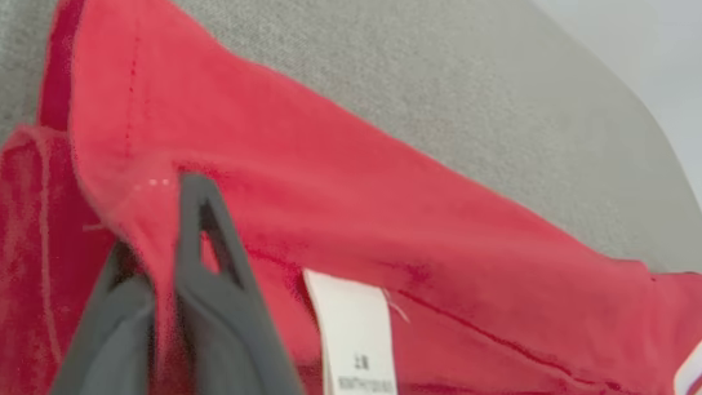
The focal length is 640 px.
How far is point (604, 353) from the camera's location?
0.252 m

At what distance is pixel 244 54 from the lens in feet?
0.570

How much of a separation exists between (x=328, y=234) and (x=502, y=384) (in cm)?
9.0

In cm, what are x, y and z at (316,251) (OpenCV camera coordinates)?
(-0.8, 1.2, 14.2)

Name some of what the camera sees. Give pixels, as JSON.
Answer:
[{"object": "label", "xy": [359, 362]}]

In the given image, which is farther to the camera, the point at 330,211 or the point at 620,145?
the point at 620,145

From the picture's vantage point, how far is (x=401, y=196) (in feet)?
0.648

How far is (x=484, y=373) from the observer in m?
0.197

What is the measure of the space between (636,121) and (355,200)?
1.415 ft

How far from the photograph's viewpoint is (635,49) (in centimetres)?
86.6

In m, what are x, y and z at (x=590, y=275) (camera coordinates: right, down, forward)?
(0.076, 0.025, 0.243)

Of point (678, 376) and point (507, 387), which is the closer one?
point (507, 387)

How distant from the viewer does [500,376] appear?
204 mm

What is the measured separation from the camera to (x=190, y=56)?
142 mm

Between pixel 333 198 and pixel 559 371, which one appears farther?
pixel 559 371

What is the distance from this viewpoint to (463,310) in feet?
0.612

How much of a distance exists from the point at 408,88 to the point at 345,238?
0.113 meters

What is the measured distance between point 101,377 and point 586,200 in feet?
1.081
